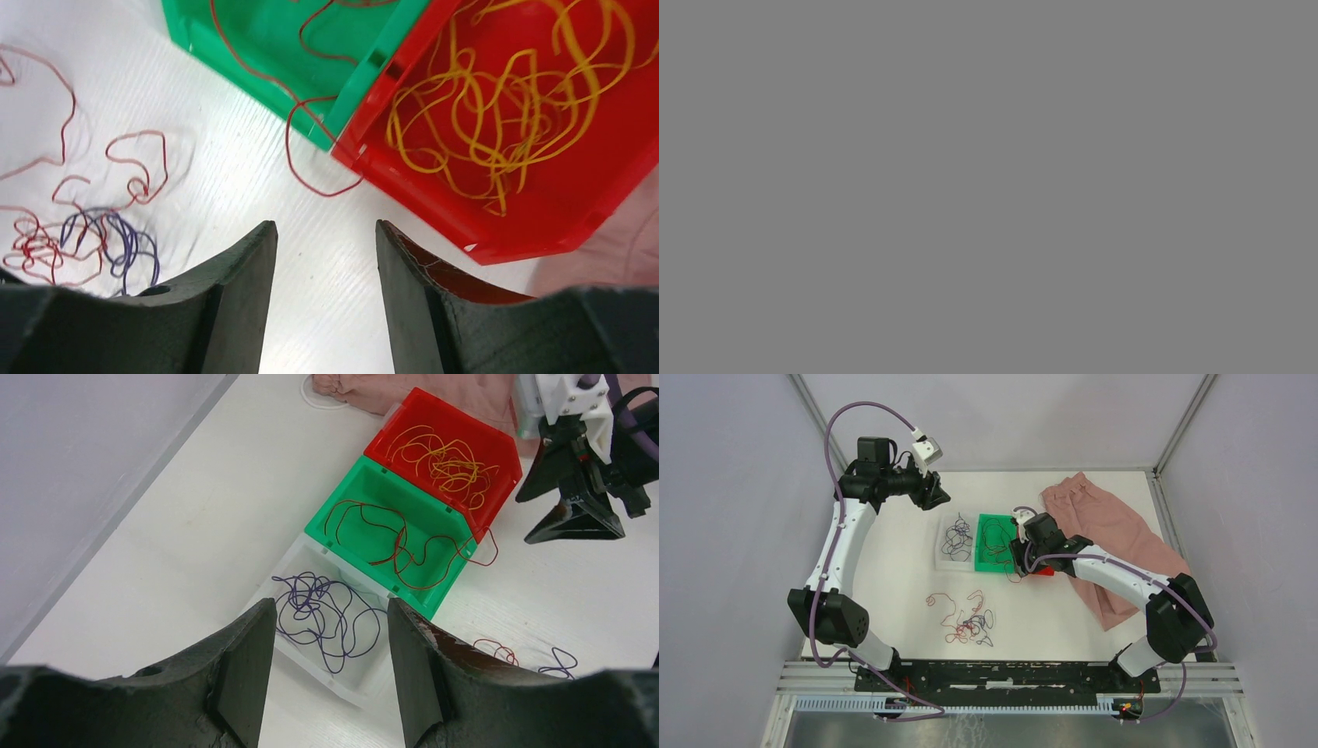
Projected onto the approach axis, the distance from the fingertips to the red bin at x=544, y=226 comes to 1.4 cm.
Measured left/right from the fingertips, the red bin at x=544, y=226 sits 11.6 cm right.
